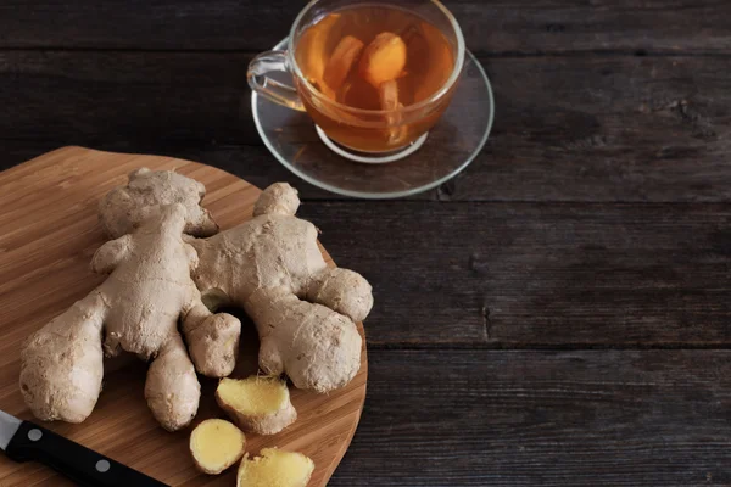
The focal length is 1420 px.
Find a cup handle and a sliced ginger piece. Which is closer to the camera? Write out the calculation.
Cup handle: at (272, 84), depth ≈ 90.1 cm
Sliced ginger piece: at (257, 403), depth ≈ 72.8 cm
Compare the depths: 72.8 < 90.1
Answer: sliced ginger piece
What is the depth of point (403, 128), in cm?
86.1
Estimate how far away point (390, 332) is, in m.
0.836
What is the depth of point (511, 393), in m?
0.815
